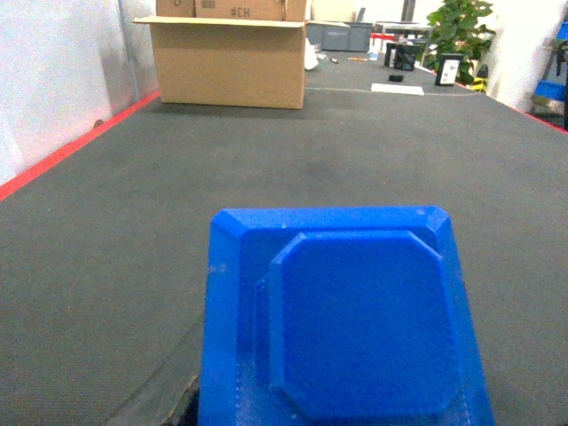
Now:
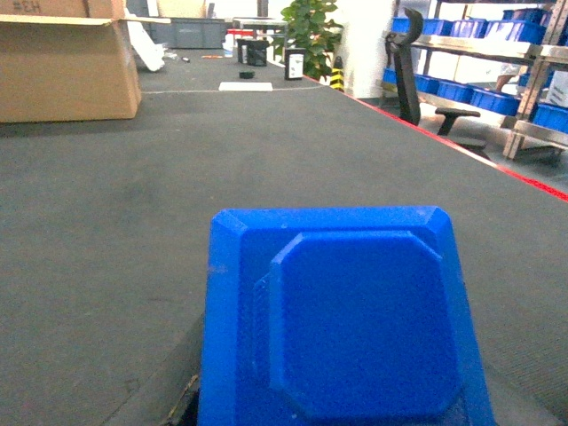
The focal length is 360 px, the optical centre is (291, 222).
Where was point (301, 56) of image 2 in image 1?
[457, 62]
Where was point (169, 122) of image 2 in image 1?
[332, 115]
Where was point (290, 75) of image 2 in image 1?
[442, 81]
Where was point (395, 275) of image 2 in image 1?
on the gripper
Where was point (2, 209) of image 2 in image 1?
[220, 168]
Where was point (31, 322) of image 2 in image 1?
hidden
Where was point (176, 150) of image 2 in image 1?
[344, 139]
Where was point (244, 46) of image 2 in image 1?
[393, 50]
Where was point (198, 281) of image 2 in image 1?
hidden
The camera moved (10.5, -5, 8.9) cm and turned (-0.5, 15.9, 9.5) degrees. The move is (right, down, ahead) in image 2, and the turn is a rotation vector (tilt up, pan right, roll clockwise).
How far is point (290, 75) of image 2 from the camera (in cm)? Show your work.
Same point in image 1: (442, 81)
Lens distortion: small
With the camera's turn undone = (442, 81) rotated by (0.5, -15.9, -9.5) degrees = (312, 73)
Shift in x = 312 - 290 = 22 px
Pixels from centre = 312 - 291 = 21 px
Depth = (focal length * move right - pixels from centre * move ahead) / shift = (360 * 10.5 - 21 * 8.9) / 22 = (3780 - 186.9) / 22 = 3593.1 / 22 = 163.3 cm
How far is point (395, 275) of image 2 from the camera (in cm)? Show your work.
Same point in image 1: it moves with the camera, so can't triangulate
Estimated depth: about 6.3 cm
